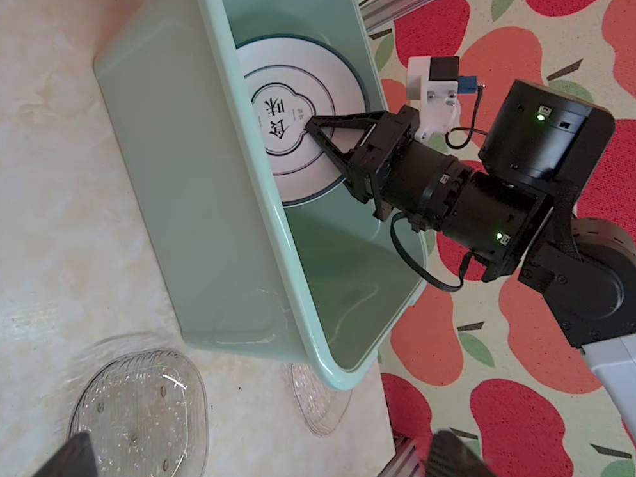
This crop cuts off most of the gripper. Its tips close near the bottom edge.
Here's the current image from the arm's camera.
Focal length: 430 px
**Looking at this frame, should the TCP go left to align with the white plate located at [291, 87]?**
no

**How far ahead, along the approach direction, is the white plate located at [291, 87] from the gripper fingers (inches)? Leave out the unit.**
16.0

